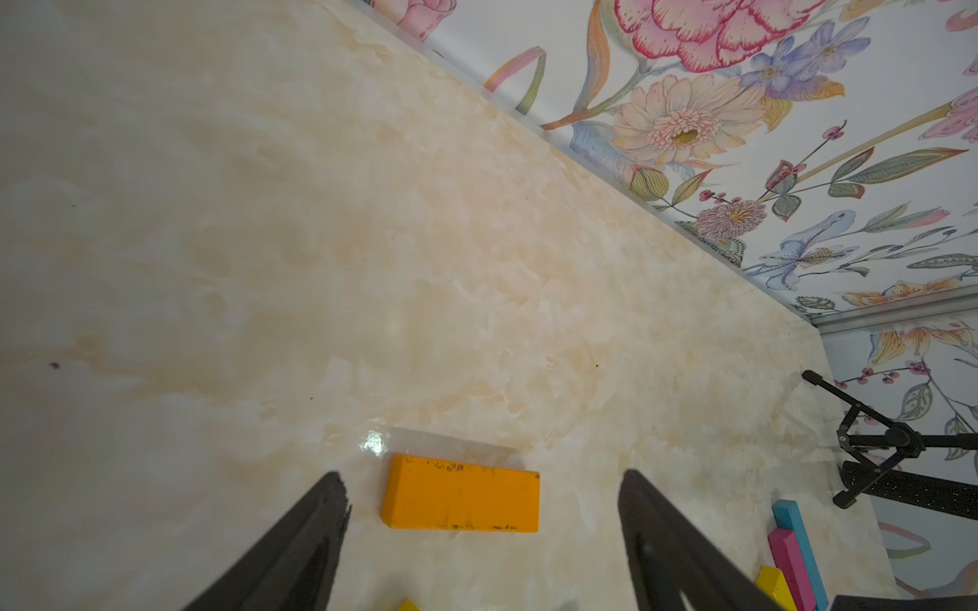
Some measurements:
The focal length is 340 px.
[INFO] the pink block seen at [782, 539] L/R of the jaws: right
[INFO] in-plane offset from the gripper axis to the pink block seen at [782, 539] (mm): right by 296; down by 267
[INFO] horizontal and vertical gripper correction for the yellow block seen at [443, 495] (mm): left by 20; down by 67
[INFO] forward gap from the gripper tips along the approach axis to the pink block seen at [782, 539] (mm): 139
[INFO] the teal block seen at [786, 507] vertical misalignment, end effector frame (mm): down by 262
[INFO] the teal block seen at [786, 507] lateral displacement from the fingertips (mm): right by 321
